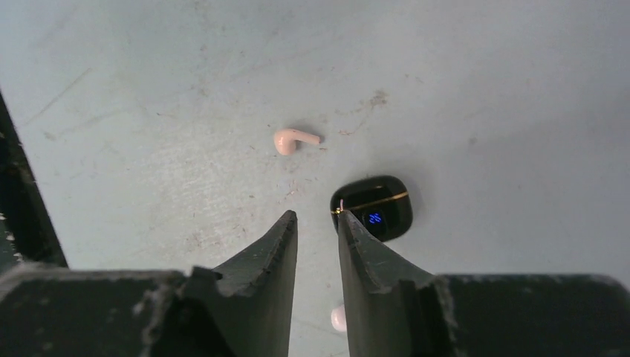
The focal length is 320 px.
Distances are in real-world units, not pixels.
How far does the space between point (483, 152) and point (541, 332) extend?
0.216 m

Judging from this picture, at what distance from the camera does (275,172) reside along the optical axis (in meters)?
0.232

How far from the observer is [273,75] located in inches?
8.86

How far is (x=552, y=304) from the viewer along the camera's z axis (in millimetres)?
32

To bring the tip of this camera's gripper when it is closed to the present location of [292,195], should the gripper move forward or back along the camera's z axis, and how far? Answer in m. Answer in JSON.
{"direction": "forward", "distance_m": 0.083}

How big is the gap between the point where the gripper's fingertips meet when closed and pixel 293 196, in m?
0.085

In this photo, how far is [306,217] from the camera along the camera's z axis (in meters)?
0.234

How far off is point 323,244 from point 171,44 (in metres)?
0.180

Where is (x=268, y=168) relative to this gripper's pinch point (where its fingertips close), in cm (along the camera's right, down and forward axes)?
(-3.5, -2.5, 8.2)

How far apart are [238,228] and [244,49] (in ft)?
0.423

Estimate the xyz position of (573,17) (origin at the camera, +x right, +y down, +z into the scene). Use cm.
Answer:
(17.0, -10.7, 21.0)

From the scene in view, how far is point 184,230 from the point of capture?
24.0 centimetres

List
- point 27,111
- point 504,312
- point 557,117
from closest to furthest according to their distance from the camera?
point 504,312
point 557,117
point 27,111

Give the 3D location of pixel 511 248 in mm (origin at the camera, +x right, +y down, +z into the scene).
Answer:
(139, 50, 228)

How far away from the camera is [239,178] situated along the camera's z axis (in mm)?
234

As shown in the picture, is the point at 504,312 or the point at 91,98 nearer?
the point at 504,312

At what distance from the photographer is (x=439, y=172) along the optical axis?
0.225 m

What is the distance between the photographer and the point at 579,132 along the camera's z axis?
0.217 meters

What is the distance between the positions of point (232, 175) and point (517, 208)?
0.672 feet

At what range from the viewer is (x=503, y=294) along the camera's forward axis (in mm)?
33

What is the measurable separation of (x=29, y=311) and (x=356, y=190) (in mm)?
187

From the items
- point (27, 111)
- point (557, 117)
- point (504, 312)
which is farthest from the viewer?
point (27, 111)

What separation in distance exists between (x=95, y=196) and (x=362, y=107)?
0.212m

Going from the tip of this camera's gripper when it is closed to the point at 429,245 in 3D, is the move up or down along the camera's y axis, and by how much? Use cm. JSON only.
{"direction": "down", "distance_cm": 3.0}

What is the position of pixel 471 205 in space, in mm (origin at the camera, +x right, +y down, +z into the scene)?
(109, 19, 226)
